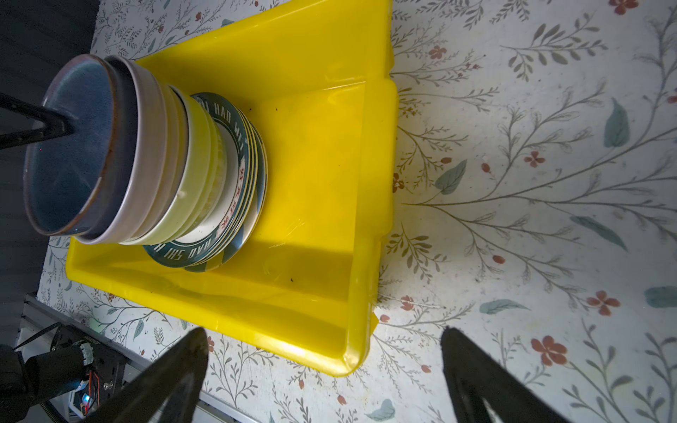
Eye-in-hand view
The scene depth at the spot at pixel x=424, y=114 is 0.23 metres.
From the look of it, the spot at pixel x=259, y=314 is 0.18 metres from the camera.
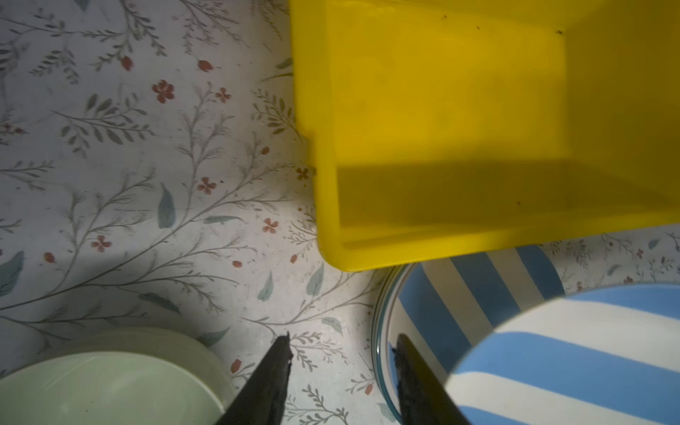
The scene depth at the spot at pixel x=462, y=175 is 0.26 metres.
From the look of it, the spot at pixel x=284, y=391 is 0.09 metres from the camera.
